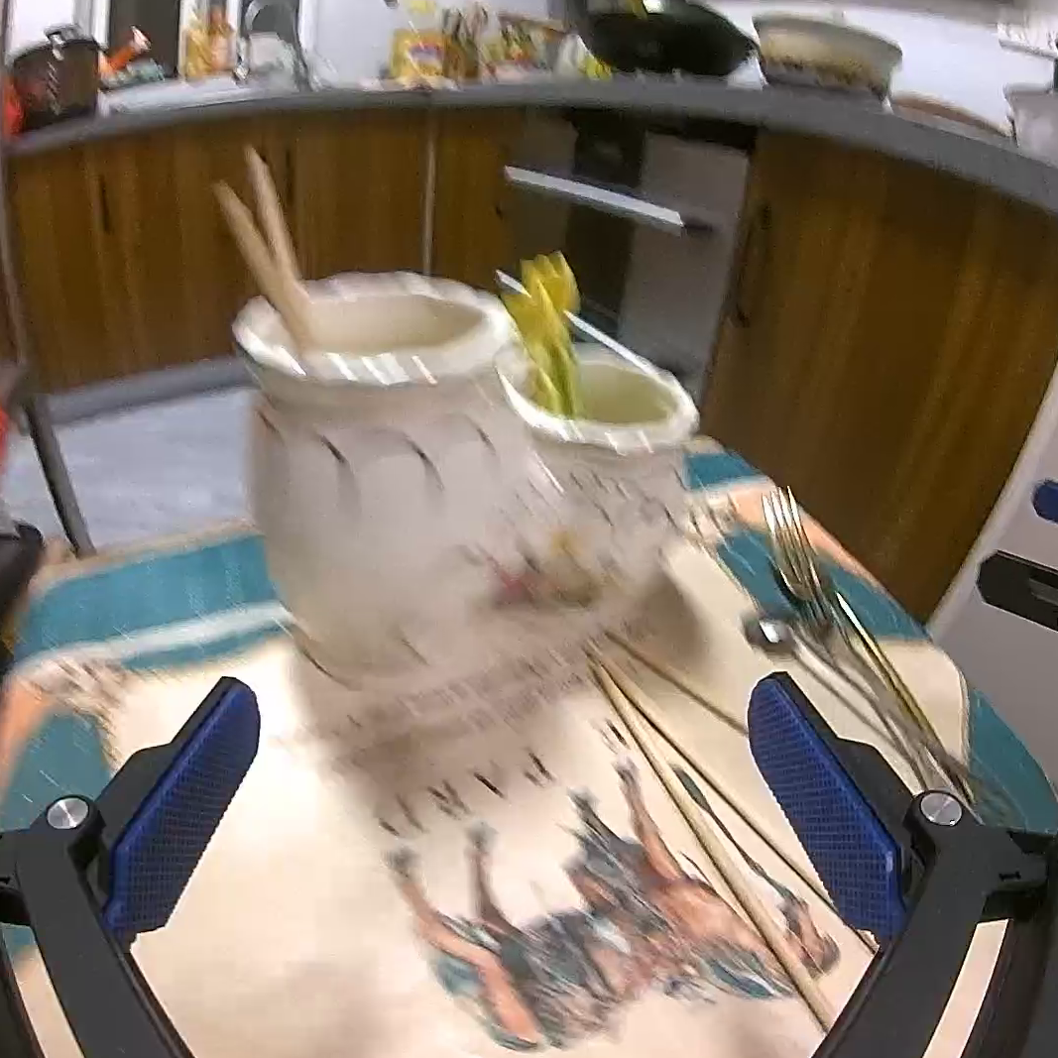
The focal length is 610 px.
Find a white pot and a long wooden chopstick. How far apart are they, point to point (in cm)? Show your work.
White pot: at (393, 459), depth ~ 16.0 cm
Long wooden chopstick: at (740, 888), depth ~ 16.4 cm
Difference across the image ~ 17.6 cm
Depth difference = 16.4 - 16.0 = 0.4 cm
Straight-line distance = sqrt(difference across the image**2 + depth difference**2) = sqrt(17.6**2 + 0.4**2) = 17.6 cm
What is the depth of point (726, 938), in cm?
14.9
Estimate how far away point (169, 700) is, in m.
0.205
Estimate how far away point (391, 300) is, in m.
0.205
